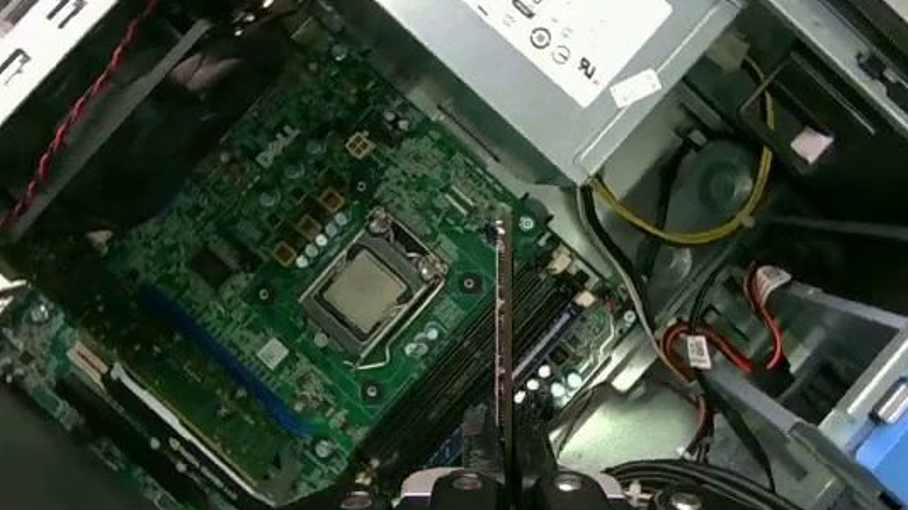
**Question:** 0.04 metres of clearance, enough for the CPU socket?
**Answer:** No

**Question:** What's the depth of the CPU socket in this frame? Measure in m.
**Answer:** Approx. 0.342 metres

